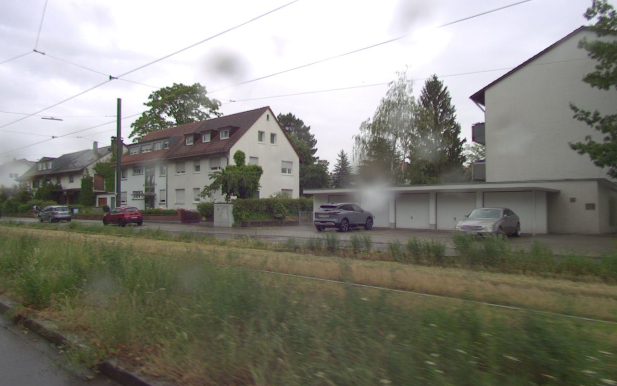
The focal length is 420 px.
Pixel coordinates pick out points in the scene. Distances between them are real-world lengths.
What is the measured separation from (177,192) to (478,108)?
29089 mm

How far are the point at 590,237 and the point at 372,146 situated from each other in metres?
25.4

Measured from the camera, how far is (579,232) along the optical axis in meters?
20.2

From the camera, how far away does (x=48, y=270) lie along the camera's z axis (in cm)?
761

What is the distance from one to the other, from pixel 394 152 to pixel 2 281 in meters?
41.1

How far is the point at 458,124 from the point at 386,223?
2955 cm

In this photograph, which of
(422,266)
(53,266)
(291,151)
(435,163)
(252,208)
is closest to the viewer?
(53,266)

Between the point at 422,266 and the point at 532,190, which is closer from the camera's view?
the point at 422,266

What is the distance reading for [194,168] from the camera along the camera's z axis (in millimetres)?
40891

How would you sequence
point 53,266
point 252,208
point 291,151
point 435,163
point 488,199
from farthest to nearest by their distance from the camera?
point 435,163 → point 291,151 → point 252,208 → point 488,199 → point 53,266

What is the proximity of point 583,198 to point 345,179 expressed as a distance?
41861 mm

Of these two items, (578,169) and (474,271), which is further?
(578,169)

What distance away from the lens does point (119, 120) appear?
39629 millimetres

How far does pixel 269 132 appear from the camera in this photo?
1624 inches

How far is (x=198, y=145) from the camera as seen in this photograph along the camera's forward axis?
4219 cm

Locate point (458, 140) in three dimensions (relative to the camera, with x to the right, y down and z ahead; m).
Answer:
(18.05, -6.18, 51.07)

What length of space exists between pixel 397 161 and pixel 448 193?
2331cm

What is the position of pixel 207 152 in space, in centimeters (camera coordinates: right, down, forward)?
(-950, -369, 3909)

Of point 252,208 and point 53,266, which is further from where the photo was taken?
point 252,208

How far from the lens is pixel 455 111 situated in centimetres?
5317

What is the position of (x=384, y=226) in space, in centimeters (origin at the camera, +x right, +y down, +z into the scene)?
(486, 208, 2715)

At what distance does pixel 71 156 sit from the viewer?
71.3 meters

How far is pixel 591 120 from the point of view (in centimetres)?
2086
